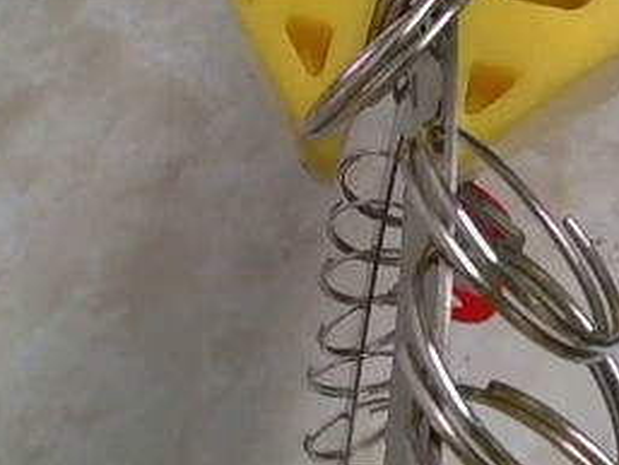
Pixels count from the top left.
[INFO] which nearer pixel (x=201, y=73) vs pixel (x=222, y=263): pixel (x=222, y=263)
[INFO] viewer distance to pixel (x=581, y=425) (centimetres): 34.4
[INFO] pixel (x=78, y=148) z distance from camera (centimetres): 52.0
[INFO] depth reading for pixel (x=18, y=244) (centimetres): 49.2
